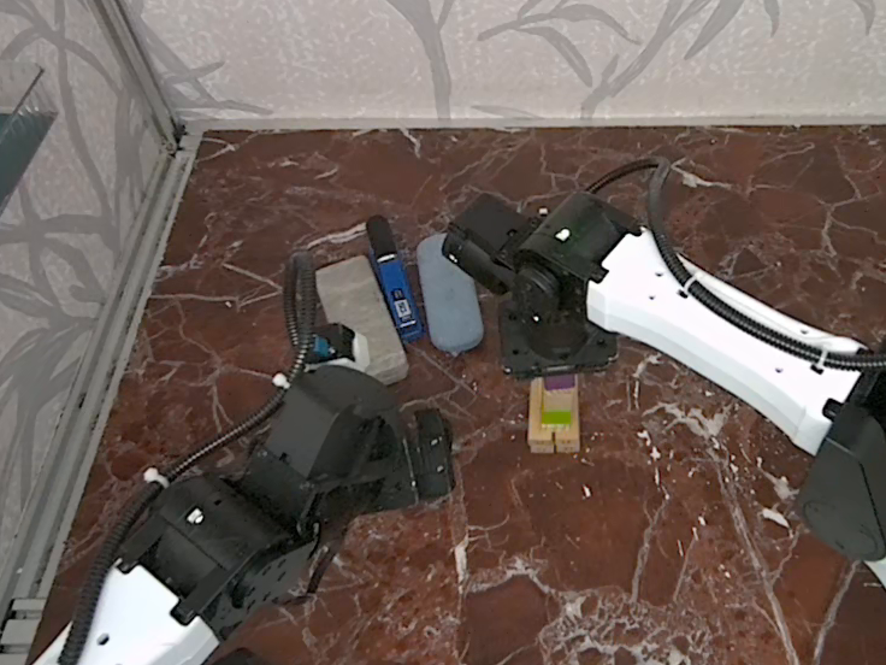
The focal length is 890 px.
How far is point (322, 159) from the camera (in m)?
1.213
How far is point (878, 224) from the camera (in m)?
1.137
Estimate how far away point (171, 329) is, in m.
1.035
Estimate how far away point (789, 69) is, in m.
1.225
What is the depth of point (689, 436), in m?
0.947
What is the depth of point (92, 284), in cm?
109.8
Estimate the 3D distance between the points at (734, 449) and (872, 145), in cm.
51.1
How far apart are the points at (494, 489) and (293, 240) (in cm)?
42.1
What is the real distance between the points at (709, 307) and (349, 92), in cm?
80.9
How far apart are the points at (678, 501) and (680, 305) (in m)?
0.401
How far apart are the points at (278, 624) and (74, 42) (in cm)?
70.5
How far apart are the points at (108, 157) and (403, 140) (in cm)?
37.8
